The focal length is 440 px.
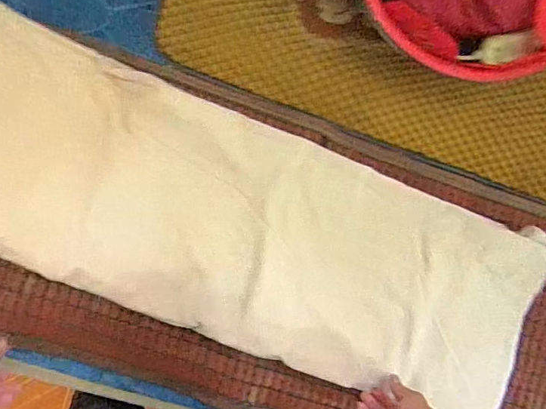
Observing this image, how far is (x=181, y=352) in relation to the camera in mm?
660

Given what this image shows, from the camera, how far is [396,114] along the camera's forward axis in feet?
2.407

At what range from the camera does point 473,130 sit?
2.471ft

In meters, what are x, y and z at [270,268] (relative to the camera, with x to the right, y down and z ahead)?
(-0.005, 0.100, 0.663)

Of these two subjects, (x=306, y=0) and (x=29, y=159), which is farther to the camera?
(x=306, y=0)

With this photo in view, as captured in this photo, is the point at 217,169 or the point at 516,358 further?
the point at 516,358

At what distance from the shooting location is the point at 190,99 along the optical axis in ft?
2.096

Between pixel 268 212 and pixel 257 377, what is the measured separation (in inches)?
10.39

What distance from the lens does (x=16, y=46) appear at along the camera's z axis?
610mm

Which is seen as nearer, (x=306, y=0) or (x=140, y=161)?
(x=140, y=161)

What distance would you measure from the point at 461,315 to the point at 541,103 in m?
0.384

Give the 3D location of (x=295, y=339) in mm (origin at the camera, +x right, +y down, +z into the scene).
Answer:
(34, 212, 668)

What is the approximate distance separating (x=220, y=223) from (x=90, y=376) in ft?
1.040

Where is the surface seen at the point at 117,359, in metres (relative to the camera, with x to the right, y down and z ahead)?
(-0.246, 0.245, 0.659)

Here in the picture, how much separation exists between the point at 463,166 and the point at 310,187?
277 mm

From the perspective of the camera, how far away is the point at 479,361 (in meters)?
0.716

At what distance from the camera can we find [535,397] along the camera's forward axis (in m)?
0.760

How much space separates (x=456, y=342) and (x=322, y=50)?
51.5 cm

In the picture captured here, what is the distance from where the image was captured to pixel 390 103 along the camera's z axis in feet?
2.399

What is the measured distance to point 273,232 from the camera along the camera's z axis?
666 millimetres

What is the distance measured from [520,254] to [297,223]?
1.195 feet
